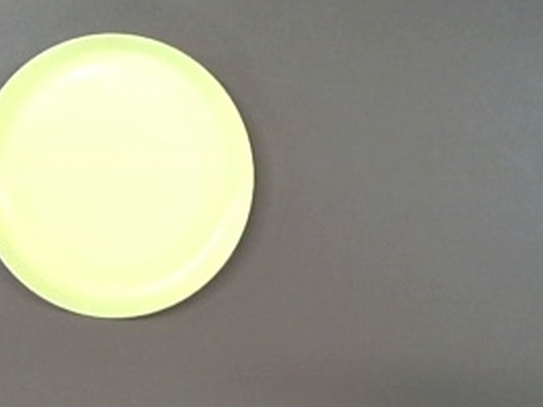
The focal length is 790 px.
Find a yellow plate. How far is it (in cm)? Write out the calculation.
Location: (110, 159)
Opposite edges: (113, 35), (113, 316)
Apparent size = 316 - 35 = 281 px
Real size ≈ 18.4 cm
Distance from the camera = focal length * real size / apparent size = 790 * 18.4 / 281 = 51.7 cm
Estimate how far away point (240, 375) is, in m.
0.548
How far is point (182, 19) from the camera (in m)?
0.516
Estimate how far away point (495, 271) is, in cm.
53.3
